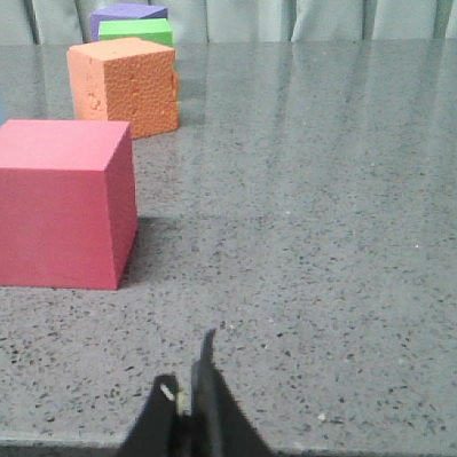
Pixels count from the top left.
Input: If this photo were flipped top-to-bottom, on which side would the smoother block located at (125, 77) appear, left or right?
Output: Left.
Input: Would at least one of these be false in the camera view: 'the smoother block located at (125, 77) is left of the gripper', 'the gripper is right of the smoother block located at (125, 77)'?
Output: No.
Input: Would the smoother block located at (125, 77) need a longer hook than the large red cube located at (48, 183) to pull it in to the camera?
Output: Yes.
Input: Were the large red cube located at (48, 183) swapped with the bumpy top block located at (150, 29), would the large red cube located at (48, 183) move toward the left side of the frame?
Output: No.
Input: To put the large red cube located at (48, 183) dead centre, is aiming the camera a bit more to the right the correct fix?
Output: No.
